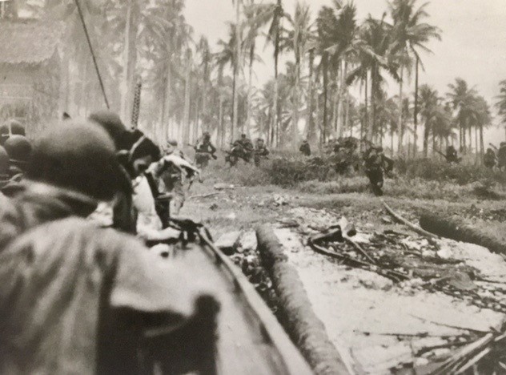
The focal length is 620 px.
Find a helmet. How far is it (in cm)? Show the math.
Position in the image: (78, 161)
Edge pixels: (34, 147), (125, 175)
Size in the image = √((125 - 34)² + (175 - 147)²) = 95 px
Actual size ≈ 26.0 cm
Distance = focal length · actual size / size in the image = 620 · 26.0 / 95 = 169.7 cm
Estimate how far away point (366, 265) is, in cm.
232.7
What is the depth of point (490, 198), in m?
2.43
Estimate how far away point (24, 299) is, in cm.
157.1
